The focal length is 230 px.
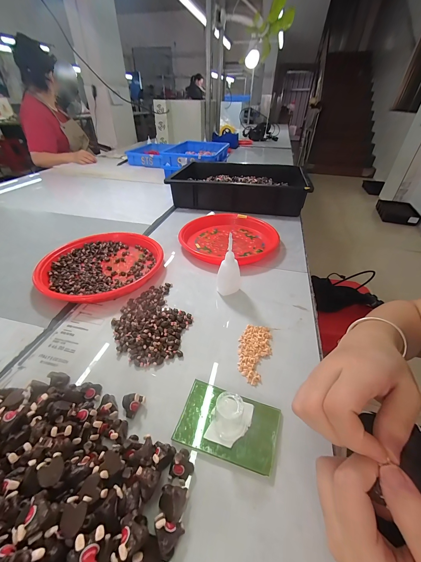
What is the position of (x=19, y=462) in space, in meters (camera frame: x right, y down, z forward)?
(-0.163, 0.155, 0.195)

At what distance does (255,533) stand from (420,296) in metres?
2.173

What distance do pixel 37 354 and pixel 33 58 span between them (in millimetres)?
1528

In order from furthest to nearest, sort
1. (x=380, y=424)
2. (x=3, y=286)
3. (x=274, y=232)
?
(x=274, y=232) > (x=3, y=286) > (x=380, y=424)

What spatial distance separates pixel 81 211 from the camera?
736mm

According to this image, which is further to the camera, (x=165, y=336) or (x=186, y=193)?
(x=186, y=193)

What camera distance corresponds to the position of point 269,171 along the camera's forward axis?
0.893m

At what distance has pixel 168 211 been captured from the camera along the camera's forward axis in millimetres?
749

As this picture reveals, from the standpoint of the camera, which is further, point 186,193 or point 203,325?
point 186,193

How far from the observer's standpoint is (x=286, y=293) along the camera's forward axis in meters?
0.430

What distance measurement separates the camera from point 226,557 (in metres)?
0.180

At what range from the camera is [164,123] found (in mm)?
1447

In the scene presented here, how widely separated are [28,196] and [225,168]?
73.8cm

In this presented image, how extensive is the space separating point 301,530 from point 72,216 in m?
0.824

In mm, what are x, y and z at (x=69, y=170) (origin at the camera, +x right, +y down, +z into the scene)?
(-696, -545, 1126)

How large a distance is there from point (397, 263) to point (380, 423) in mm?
2256

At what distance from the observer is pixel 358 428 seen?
0.470 feet

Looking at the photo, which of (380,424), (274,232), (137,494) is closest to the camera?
(380,424)

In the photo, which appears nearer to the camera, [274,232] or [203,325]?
[203,325]

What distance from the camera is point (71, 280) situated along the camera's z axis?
44.2 centimetres

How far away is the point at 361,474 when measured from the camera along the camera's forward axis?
5.65 inches

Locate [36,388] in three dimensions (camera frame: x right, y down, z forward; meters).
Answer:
(-0.201, 0.124, 0.263)

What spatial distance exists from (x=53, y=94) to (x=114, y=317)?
1523 mm
